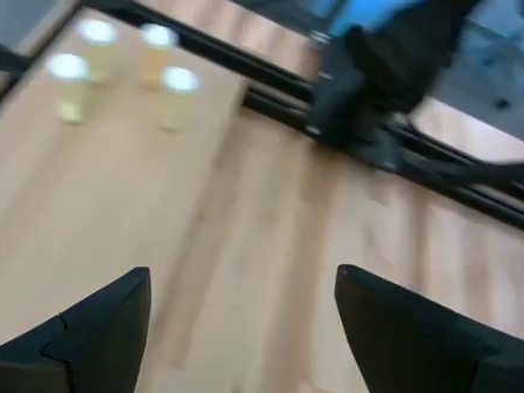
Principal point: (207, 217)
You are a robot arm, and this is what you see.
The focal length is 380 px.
vector from the fingertips to the yellow bottle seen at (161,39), camera axes (x right, y forward, z up), in cm? Answer: (-5.3, 23.7, 18.0)
